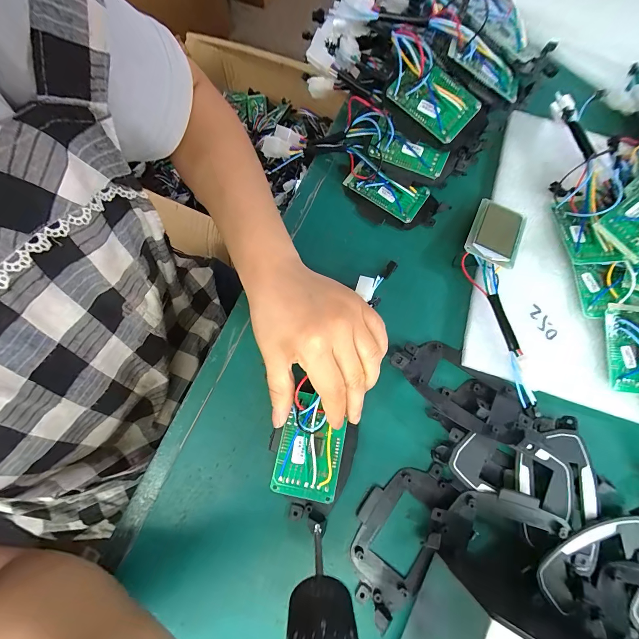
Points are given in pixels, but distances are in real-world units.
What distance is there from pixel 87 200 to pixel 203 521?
255 mm

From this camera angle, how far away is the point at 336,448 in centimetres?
23.5

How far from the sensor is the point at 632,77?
358 mm

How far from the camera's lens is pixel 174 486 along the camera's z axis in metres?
0.241

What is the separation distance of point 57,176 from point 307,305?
0.175 meters

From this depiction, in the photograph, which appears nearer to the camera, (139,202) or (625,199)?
(139,202)

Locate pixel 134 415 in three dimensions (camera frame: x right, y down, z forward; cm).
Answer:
(-19.8, 10.2, 31.8)

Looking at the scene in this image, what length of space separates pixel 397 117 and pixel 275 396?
28.3 cm

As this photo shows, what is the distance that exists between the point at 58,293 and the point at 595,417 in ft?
1.483

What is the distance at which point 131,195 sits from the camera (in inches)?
8.96

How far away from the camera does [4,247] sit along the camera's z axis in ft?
0.563

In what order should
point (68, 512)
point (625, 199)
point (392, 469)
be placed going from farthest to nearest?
point (68, 512)
point (625, 199)
point (392, 469)

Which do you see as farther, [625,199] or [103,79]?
[625,199]

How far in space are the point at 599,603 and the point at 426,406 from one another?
0.182 metres

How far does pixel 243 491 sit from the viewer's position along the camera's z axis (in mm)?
246

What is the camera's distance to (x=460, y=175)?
30.9 centimetres

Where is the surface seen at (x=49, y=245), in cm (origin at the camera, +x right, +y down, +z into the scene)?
(-17.3, -4.7, 19.1)

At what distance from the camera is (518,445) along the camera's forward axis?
0.776 ft

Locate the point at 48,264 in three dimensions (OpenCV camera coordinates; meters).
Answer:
(-0.178, -0.036, 0.196)

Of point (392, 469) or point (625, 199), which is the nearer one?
point (392, 469)

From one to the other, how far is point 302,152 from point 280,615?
0.417 meters

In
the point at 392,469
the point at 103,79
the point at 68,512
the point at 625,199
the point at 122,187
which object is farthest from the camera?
the point at 68,512

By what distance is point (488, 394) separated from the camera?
265mm
